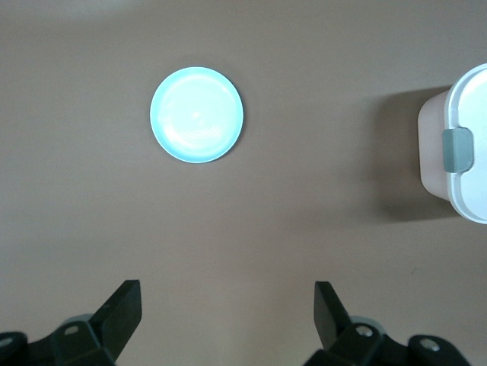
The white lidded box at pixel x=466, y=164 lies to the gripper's right.
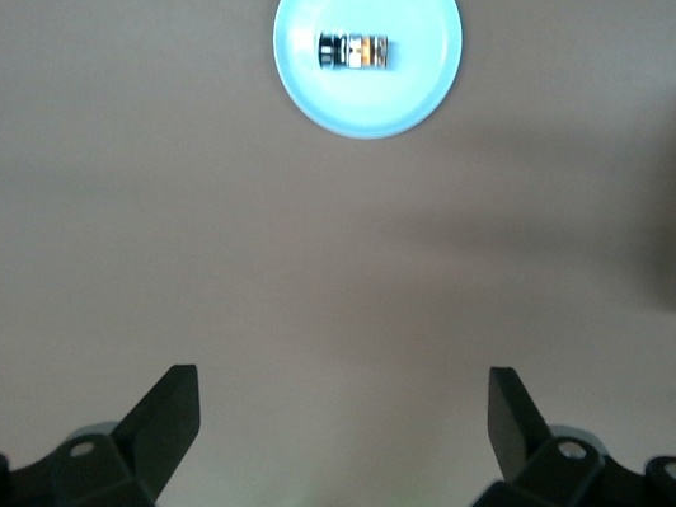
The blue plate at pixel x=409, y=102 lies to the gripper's right.
